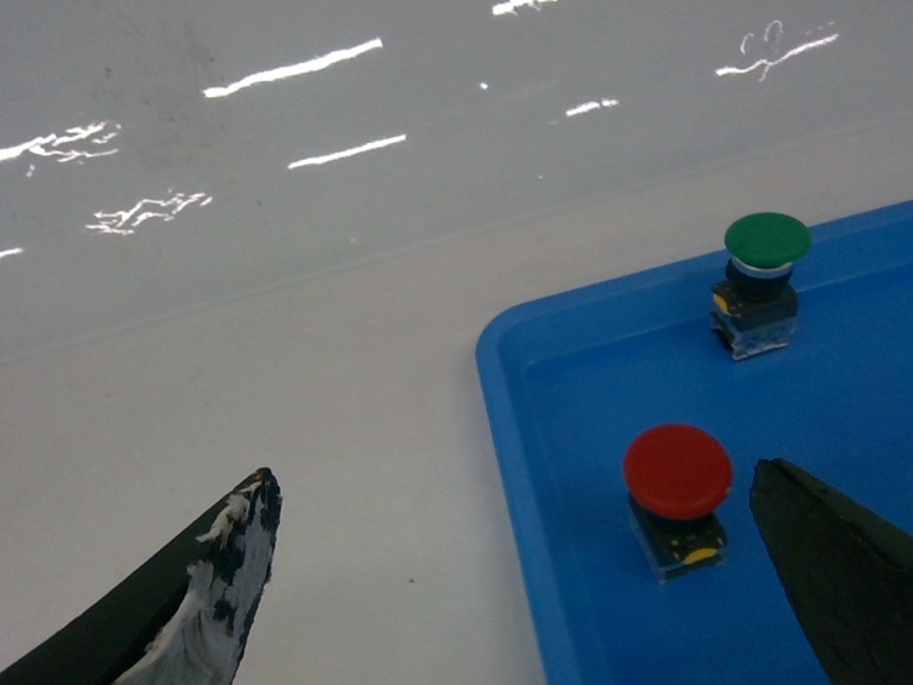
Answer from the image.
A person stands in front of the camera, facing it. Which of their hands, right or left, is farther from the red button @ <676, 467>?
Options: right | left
right
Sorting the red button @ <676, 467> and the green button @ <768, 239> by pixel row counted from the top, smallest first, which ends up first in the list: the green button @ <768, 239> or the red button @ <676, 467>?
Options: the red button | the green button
the green button
